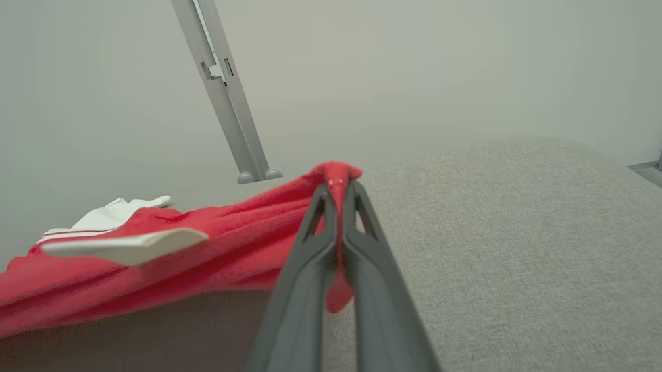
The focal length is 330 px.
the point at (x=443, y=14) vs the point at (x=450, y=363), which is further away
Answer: the point at (x=443, y=14)
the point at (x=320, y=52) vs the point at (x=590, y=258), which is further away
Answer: the point at (x=320, y=52)
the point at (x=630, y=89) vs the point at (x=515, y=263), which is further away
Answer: the point at (x=630, y=89)
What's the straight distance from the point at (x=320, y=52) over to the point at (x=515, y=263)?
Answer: 533 mm
